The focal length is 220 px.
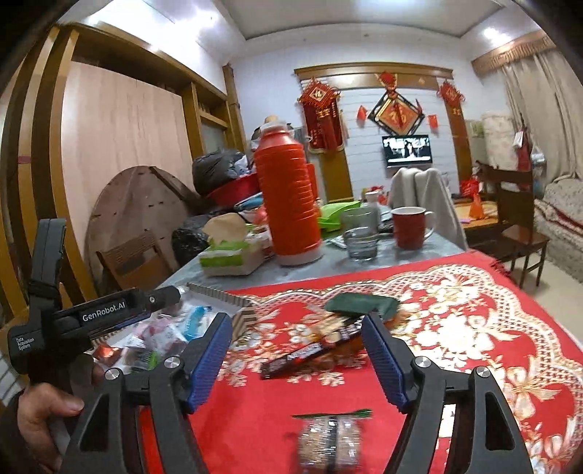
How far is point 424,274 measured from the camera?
35.8 cm

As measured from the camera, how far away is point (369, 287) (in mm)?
369

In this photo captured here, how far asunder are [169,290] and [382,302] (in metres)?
0.244

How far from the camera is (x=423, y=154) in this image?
2552mm

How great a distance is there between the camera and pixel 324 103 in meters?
2.443

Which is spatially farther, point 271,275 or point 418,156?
point 418,156

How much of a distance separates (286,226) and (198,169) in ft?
4.342

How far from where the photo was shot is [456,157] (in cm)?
250.4

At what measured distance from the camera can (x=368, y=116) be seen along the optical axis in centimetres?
251.4

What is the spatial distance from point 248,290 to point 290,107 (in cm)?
300.5

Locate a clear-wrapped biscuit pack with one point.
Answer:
(329, 443)

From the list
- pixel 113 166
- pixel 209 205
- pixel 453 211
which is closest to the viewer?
pixel 453 211

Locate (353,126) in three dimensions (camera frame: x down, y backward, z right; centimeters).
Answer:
(-180.2, -260.0, 81.9)

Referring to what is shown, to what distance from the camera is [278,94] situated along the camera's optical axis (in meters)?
2.510

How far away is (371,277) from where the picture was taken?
39.9 cm

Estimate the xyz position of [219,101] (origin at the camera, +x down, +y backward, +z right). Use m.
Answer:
(-2.055, -2.294, -0.970)

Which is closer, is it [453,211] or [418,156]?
[453,211]

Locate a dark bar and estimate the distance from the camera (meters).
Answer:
(309, 356), 0.225 meters

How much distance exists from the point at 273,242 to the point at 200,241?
2.118 feet
